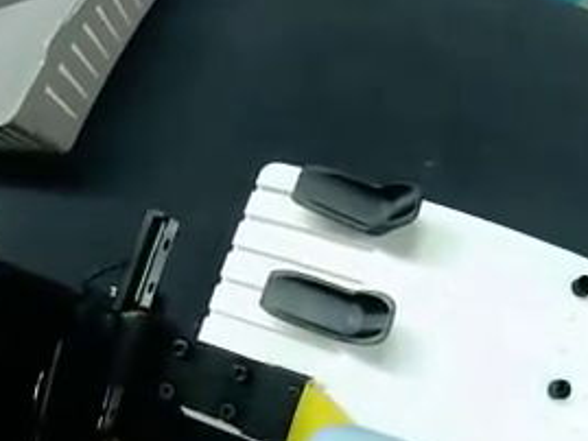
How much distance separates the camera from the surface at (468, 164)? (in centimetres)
27.4 centimetres or so.
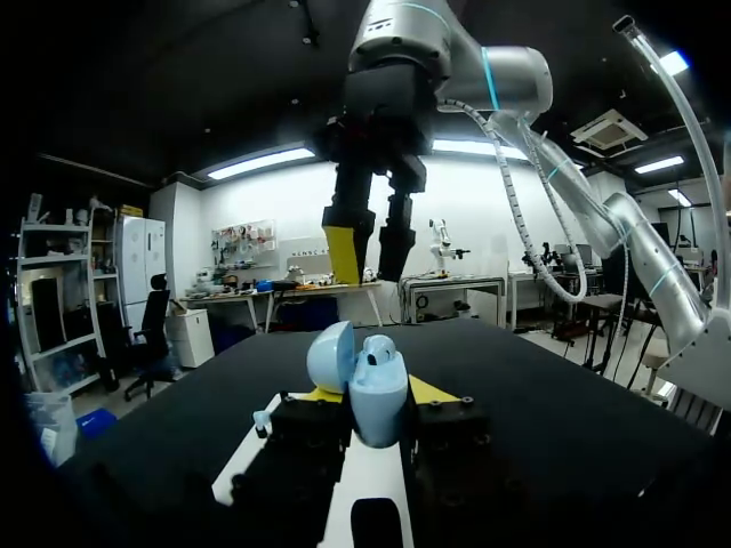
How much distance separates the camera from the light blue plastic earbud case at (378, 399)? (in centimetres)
7.9 centimetres or so.
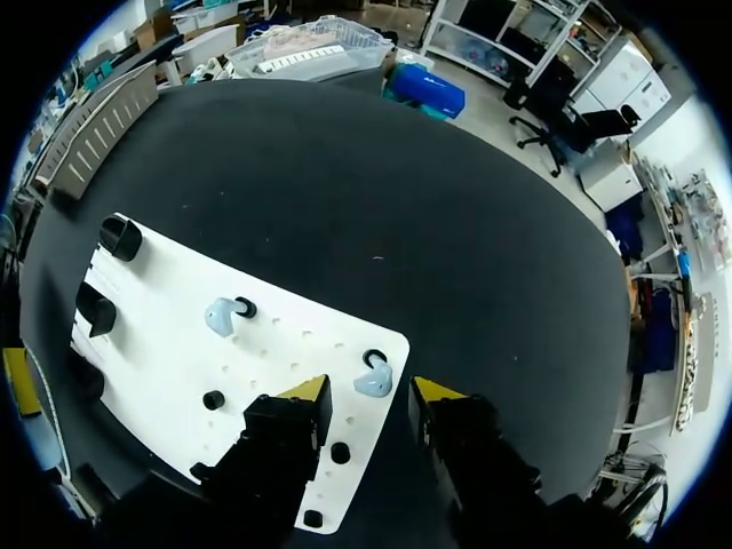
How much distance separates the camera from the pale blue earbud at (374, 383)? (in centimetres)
10.1 centimetres or so.
